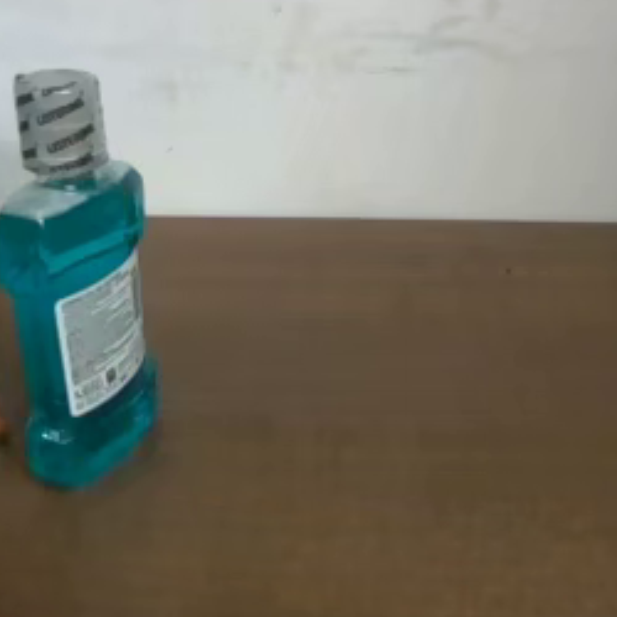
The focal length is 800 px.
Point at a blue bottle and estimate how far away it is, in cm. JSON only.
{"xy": [70, 223], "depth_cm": 30.1}
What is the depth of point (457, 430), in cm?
39.8
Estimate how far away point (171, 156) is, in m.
0.614
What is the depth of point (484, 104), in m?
0.585
